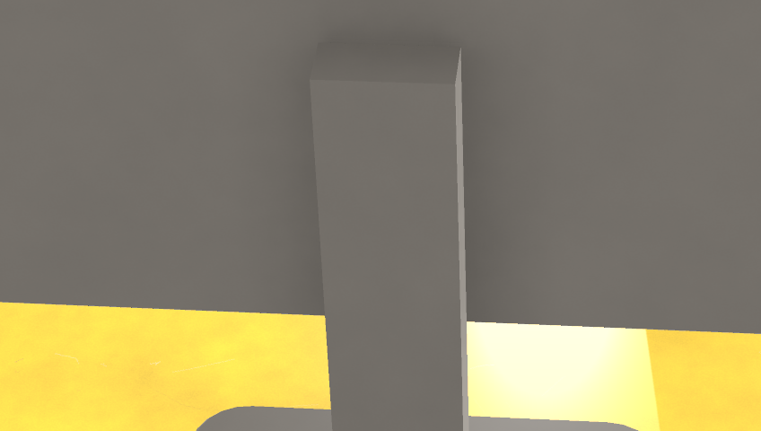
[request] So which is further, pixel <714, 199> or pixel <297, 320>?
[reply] pixel <297, 320>
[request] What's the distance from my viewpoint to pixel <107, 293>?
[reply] 1096 millimetres
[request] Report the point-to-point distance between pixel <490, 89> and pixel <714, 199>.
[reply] 101 millimetres
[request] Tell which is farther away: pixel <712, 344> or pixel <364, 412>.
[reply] pixel <712, 344>
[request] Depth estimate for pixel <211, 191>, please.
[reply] 1057 millimetres
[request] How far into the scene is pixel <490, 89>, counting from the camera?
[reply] 1011 millimetres
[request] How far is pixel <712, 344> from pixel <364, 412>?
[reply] 261 millimetres
